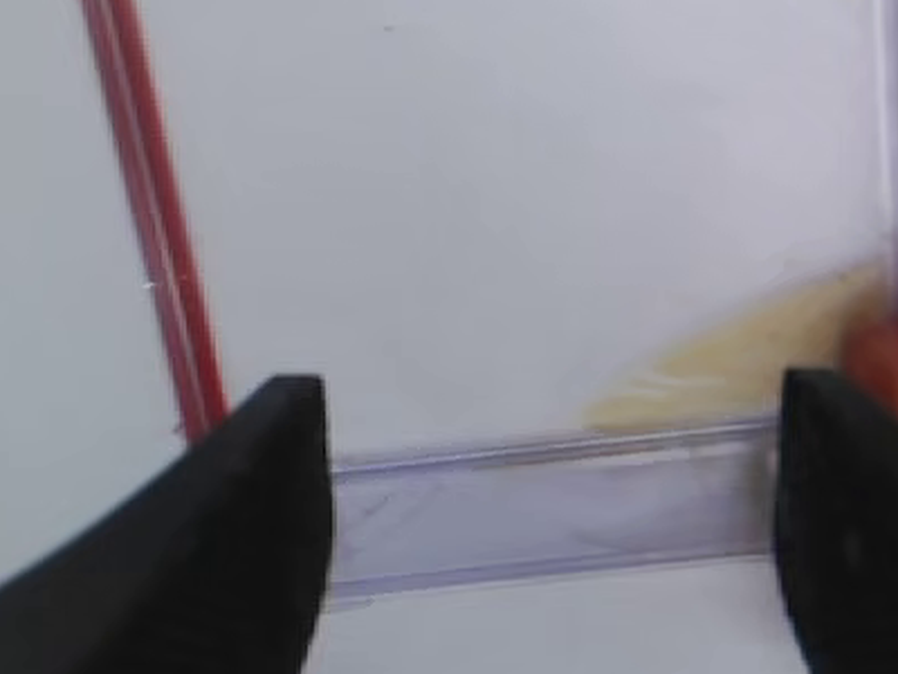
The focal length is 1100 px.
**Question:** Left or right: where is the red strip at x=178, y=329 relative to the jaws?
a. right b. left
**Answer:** b. left

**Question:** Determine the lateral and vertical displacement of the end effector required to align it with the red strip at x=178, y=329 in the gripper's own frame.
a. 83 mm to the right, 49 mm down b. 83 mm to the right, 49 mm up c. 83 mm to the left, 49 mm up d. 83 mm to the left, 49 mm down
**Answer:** d. 83 mm to the left, 49 mm down

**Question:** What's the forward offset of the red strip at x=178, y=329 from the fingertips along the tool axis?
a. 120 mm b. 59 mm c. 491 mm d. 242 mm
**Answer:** a. 120 mm

